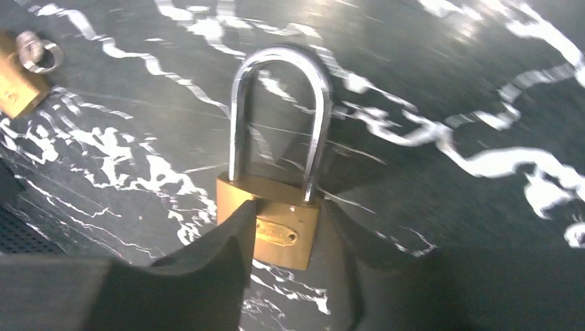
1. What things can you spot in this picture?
I can see a brass padlock with a long silver shackle, part of another brass-coloured object with a small metal ring, a black surface with white veins, and dark gripper fingers.
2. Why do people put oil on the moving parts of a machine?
Oil reduces friction, so the parts move more smoothly and wear out more slowly.
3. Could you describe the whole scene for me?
A brass padlock with a long, shiny shackle lies on a dark, marble-patterned surface, with a pair of dark gripper fingers reaching towards its body. Part of another brass-coloured object with a small metal ring shows at the upper left, and something dark with a mesh-like texture sits at the lower left.
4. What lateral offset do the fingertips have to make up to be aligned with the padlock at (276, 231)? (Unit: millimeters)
left: 1
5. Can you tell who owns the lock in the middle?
No, the photo doesn't show who it belongs to.
